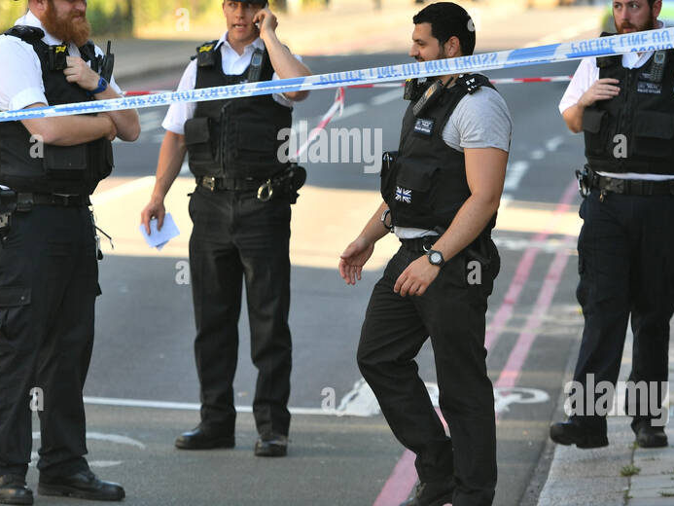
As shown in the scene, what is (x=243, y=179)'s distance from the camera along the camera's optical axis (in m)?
7.76

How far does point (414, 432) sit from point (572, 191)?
34.8ft

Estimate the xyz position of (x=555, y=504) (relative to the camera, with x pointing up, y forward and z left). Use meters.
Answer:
(-1.00, 6.98, -0.87)

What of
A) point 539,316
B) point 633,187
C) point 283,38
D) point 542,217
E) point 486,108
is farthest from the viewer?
point 283,38

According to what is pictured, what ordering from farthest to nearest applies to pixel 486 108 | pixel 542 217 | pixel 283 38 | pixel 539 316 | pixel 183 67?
pixel 283 38, pixel 183 67, pixel 542 217, pixel 539 316, pixel 486 108

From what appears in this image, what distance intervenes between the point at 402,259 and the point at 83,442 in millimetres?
1574

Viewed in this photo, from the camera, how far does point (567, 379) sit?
9.62 metres

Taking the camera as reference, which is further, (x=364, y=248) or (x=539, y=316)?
(x=539, y=316)

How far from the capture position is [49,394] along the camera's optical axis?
7.00 meters

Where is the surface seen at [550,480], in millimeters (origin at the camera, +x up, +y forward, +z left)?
(-963, 7413, -908)

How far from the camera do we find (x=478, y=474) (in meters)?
6.51

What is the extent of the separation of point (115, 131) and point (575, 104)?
2084 mm

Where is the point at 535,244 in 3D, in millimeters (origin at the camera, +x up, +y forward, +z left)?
(67, 13927, -1589)

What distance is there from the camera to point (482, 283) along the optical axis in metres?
6.42

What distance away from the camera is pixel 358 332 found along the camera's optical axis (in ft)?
35.1

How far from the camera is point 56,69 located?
6643 mm

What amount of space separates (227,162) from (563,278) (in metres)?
5.38

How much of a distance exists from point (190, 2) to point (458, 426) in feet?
115

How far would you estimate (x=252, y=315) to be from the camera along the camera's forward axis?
7923mm

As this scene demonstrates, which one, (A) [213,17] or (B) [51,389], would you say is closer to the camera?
(B) [51,389]

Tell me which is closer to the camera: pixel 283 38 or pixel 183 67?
pixel 183 67

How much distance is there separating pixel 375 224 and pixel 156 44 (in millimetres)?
28562

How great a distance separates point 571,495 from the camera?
7097mm
